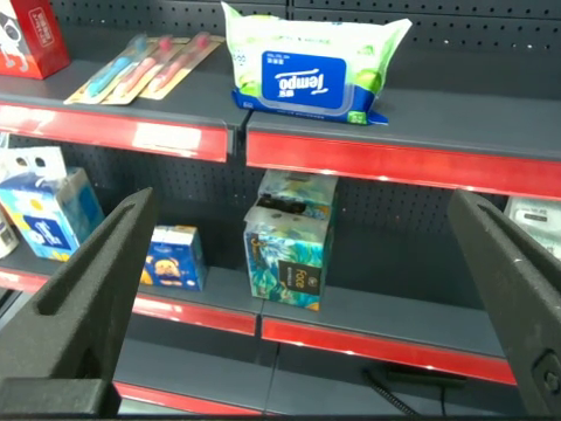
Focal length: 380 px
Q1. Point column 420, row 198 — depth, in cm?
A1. 80.9 centimetres

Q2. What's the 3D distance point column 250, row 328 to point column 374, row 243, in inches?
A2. 12.8 inches

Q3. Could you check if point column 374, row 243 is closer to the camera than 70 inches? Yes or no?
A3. yes

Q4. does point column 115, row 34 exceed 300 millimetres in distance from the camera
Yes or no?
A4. yes

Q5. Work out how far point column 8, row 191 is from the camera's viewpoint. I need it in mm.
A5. 690 millimetres

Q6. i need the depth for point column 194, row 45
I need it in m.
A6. 0.615 metres

